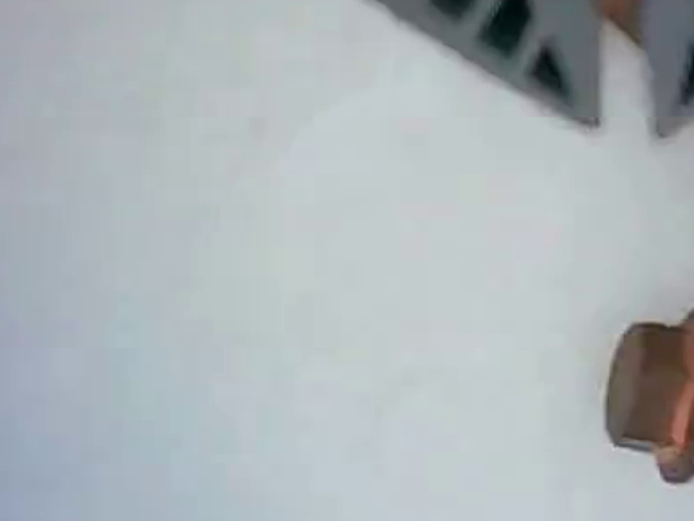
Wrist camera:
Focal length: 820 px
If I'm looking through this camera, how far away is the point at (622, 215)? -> 0.210 meters
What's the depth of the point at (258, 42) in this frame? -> 0.225 meters
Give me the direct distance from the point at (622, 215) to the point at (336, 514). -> 0.104 meters
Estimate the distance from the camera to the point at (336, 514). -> 0.186 meters
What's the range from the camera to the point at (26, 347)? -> 0.197 meters
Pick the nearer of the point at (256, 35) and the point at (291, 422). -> the point at (291, 422)
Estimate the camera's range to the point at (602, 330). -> 0.200 meters
